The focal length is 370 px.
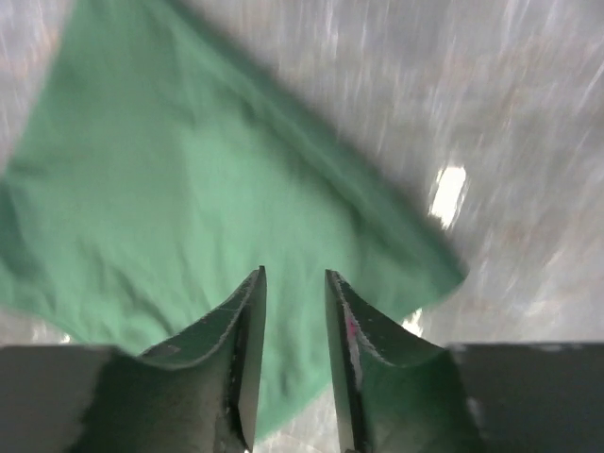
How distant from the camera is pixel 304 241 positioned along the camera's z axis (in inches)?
8.27

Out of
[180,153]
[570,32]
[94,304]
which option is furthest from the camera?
[94,304]

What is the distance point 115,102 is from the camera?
0.715 ft

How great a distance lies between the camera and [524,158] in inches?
6.60

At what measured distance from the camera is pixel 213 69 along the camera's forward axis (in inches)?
7.72

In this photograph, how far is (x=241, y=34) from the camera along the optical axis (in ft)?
0.612

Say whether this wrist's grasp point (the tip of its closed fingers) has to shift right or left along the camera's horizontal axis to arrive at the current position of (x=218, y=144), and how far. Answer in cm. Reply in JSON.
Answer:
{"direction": "left", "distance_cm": 4.4}

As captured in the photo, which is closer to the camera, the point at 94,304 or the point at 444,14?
the point at 444,14

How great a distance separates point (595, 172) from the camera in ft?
0.530

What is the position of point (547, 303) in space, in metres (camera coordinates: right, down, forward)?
(0.124, 0.038, 0.183)

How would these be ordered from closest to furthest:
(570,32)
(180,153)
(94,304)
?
1. (570,32)
2. (180,153)
3. (94,304)

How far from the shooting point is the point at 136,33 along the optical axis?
202 mm

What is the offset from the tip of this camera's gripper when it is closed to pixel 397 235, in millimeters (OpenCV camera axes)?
(53, -16, 45)

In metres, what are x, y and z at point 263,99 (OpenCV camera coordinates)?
(-0.019, -0.067, 0.193)

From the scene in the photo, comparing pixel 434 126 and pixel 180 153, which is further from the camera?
pixel 180 153

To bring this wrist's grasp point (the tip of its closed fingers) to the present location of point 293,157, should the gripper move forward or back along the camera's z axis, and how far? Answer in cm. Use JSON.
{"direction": "forward", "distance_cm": 4.9}

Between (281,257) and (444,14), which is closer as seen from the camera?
(444,14)

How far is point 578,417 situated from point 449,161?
6.37 inches

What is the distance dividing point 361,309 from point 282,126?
0.123 m

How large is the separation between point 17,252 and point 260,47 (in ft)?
0.800

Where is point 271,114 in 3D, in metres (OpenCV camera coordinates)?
(-0.015, -0.059, 0.194)

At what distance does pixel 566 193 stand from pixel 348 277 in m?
0.112

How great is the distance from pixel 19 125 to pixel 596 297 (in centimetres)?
35.2

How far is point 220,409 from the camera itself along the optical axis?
6.1 cm

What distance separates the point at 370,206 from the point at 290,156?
0.165ft

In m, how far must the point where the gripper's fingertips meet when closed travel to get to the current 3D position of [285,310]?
0.084

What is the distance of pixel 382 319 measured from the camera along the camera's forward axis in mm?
94
